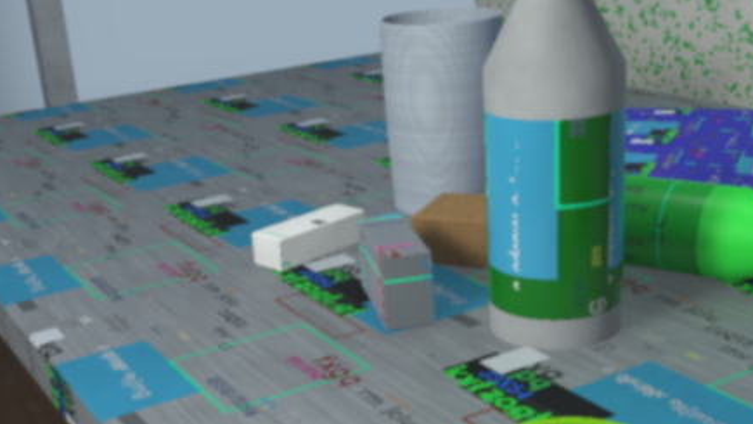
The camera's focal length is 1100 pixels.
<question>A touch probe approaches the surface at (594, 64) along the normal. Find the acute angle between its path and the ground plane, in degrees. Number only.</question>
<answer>27</answer>
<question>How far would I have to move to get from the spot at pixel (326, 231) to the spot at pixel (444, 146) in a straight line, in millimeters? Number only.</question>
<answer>101</answer>
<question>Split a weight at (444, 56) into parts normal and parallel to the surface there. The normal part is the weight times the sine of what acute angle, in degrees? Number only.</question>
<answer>0</answer>
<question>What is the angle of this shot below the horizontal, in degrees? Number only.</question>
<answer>17</answer>
